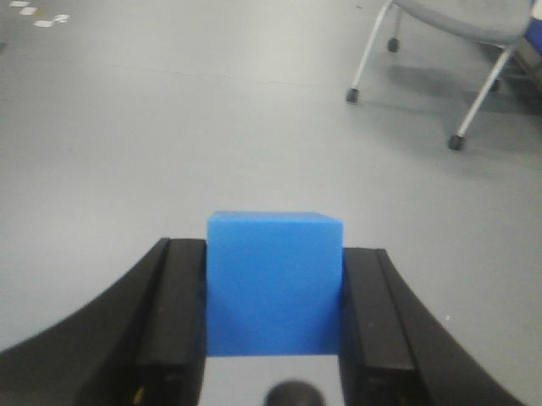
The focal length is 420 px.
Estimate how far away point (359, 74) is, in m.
1.710
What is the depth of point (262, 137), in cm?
154.4
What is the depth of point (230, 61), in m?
1.815
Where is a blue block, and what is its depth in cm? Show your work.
Pixel: (275, 262)
Opposite edges: (207, 283), (340, 283)
Apparent span = 340 - 207 = 133 px
True span ≈ 4.1 cm
Distance from the camera = focal length * true span / apparent span = 420 * 4.1 / 133 = 12.9 cm
